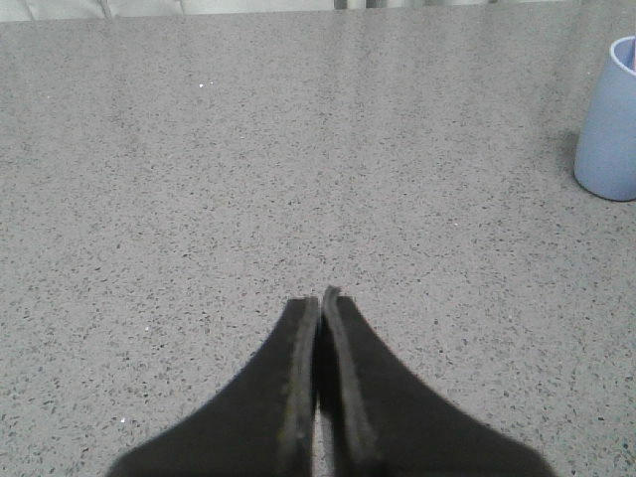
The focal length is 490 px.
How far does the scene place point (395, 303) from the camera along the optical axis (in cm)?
31.4

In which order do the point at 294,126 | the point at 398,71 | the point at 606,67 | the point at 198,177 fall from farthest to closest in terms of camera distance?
the point at 398,71
the point at 294,126
the point at 198,177
the point at 606,67

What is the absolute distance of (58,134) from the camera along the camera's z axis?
17.48 inches

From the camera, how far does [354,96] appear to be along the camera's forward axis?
496mm

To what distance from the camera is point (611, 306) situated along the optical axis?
0.31 metres

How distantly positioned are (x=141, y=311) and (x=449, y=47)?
0.46m

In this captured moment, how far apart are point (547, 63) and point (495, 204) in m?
0.26

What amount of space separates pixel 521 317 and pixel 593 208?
13.2cm

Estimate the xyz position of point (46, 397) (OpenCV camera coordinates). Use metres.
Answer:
(-0.149, 0.098, 0.268)

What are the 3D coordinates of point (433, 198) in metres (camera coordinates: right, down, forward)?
(0.091, -0.015, 0.387)

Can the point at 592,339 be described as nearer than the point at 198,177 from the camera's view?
Yes

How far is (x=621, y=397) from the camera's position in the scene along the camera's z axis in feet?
0.89

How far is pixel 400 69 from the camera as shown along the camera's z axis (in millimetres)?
538

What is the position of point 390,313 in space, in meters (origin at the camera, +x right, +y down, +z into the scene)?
(0.045, 0.061, 0.309)

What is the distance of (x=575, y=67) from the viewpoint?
1.784 ft

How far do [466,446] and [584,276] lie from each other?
0.31 meters

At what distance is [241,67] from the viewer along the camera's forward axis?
1.766 feet

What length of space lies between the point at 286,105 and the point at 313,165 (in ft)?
0.32

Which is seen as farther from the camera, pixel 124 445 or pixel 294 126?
pixel 294 126

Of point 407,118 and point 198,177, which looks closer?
point 198,177

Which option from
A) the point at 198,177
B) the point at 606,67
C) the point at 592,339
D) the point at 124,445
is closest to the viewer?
the point at 124,445

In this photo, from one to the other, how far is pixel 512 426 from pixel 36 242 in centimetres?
32.8

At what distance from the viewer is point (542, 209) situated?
37.9 cm
